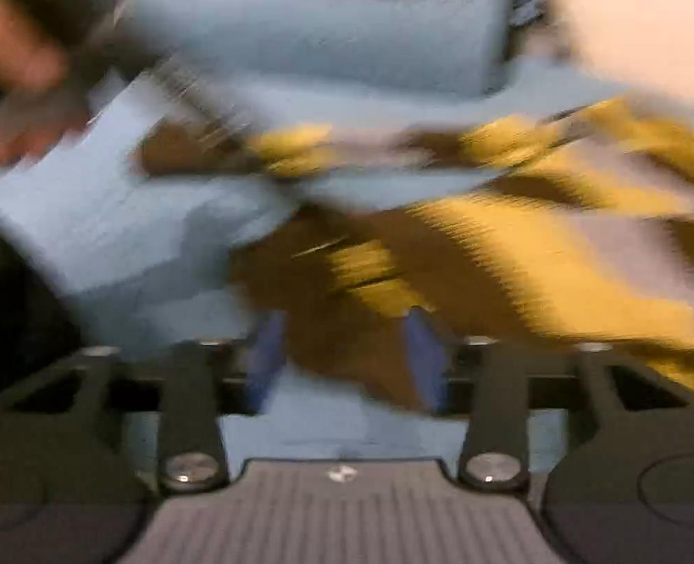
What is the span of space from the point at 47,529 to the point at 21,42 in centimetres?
15.2

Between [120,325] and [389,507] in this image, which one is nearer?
[389,507]

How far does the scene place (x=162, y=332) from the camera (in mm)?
278

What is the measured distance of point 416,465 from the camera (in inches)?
2.52

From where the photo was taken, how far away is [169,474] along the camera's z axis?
0.060 m

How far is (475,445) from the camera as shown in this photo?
0.066 m

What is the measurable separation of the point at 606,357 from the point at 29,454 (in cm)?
9.7

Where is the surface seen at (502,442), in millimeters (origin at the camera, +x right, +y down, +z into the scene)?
(21, 23, 67)

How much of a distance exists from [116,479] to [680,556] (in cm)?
6.7

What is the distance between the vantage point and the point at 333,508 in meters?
0.055

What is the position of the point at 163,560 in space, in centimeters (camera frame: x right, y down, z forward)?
(-1.9, 3.0, 4.6)

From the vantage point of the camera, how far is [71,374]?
8.3cm

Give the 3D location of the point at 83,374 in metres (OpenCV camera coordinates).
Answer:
(-0.047, 0.018, 0.083)

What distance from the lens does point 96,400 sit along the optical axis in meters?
0.073

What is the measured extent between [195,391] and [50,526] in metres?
0.036

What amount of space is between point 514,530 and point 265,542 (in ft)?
0.090

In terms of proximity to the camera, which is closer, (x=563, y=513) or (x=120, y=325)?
(x=563, y=513)

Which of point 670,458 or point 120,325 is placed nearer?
point 670,458

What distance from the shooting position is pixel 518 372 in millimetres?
86

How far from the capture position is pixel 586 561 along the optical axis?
4.4 centimetres

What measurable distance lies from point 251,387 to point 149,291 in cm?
24.2
